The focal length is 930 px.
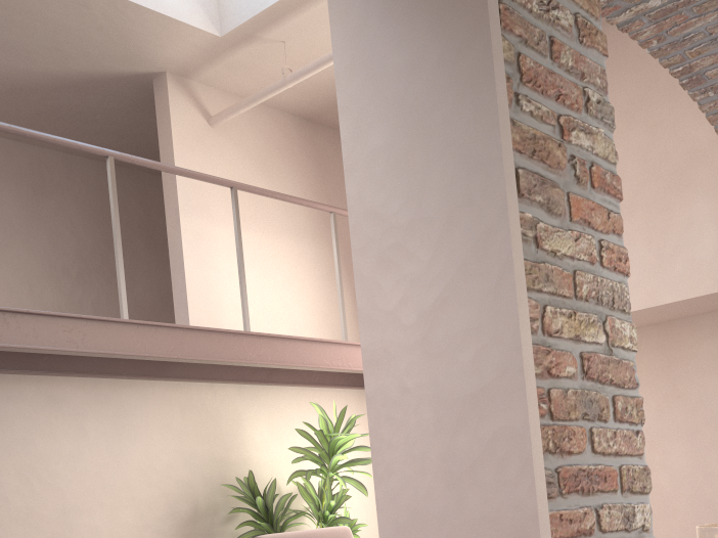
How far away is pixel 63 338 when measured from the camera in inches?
202

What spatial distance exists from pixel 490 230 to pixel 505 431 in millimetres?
358

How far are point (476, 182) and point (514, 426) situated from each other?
1.46 feet

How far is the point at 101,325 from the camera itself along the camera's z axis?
531 cm

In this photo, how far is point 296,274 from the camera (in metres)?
7.61

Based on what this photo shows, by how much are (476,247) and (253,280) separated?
5646mm

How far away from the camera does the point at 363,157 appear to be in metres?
1.94

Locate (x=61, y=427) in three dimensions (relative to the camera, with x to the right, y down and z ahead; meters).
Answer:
(-1.80, 0.96, 5.74)

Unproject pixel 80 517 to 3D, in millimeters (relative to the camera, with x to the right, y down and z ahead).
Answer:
(-1708, 1500, 5646)

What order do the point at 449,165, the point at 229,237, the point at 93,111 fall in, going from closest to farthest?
the point at 449,165, the point at 229,237, the point at 93,111

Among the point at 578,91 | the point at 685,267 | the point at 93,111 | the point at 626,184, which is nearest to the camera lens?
the point at 578,91

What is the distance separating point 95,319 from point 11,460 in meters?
1.02

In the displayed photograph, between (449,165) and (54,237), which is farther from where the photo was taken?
(54,237)

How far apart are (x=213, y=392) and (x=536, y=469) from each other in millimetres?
5241

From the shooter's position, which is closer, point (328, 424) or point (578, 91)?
point (578, 91)

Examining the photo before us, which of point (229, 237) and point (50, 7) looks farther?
point (229, 237)

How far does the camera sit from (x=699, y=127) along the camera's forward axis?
6.30 m

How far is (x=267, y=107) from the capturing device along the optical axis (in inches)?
309

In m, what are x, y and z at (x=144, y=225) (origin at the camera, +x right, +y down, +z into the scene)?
(-1.91, -0.35, 8.83)

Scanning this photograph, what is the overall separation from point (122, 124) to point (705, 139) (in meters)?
4.48

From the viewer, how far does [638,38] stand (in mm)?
3158

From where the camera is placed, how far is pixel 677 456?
6.72 m

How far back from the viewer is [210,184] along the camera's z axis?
7.21 meters
